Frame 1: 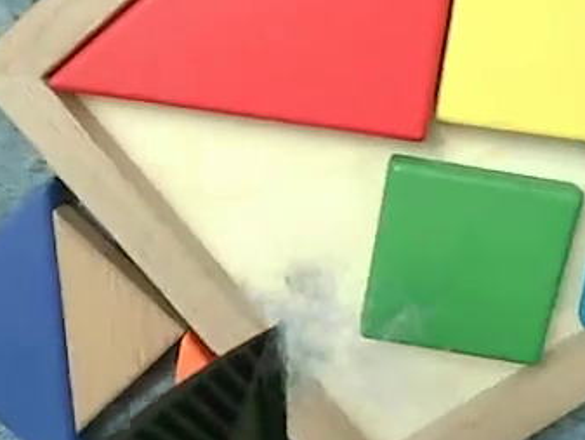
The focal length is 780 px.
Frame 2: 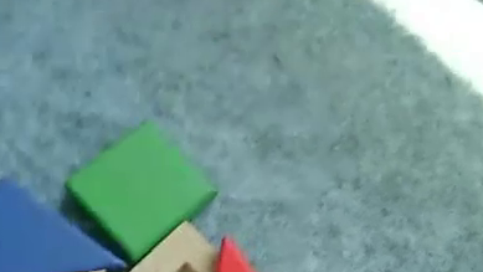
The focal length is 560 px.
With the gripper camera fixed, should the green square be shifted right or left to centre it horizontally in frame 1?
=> left
